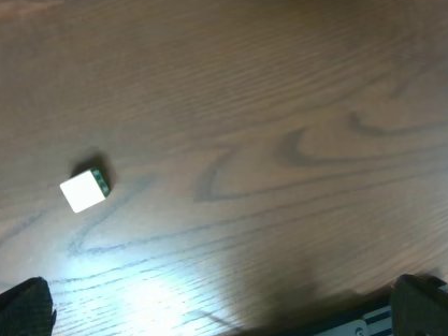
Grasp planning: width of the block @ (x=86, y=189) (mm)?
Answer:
36 millimetres
